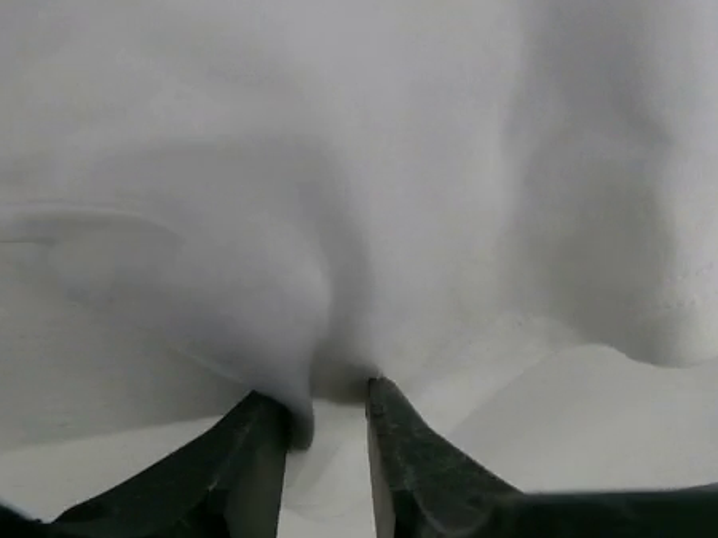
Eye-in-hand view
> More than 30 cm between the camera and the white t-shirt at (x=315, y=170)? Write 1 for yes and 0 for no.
0
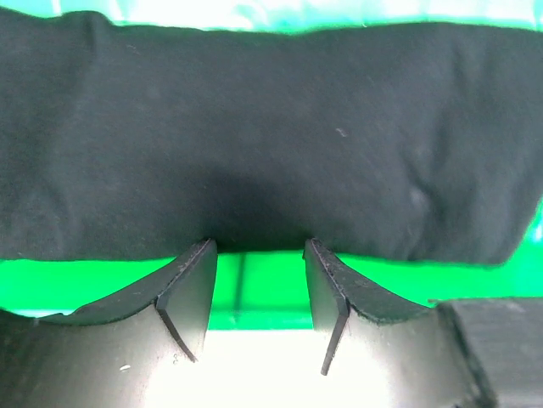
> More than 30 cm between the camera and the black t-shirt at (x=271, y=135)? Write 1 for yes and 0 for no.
0
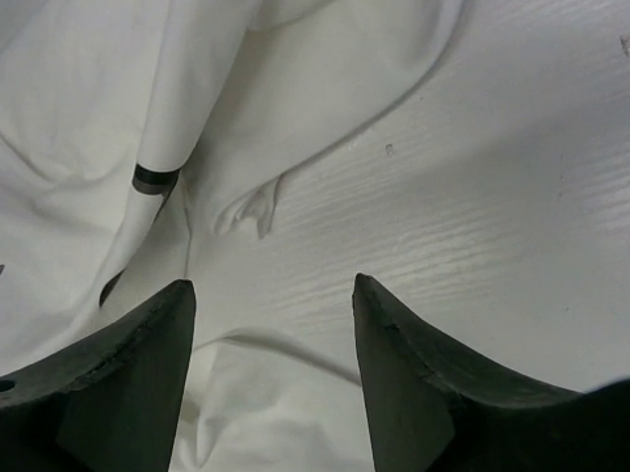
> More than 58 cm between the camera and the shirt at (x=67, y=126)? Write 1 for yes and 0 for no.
0
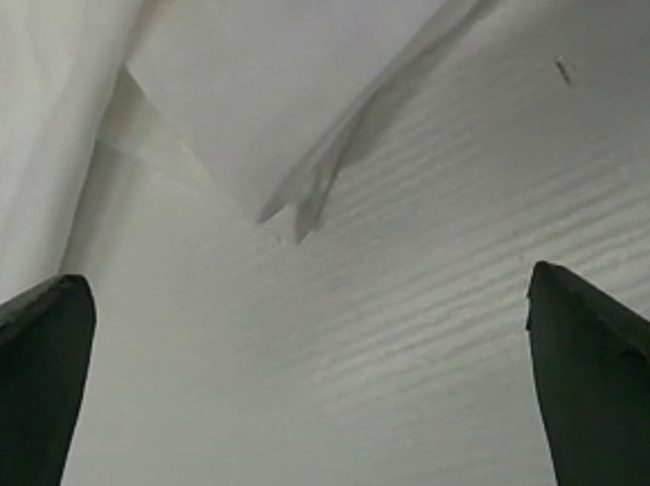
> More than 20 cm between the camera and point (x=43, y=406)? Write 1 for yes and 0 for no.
0
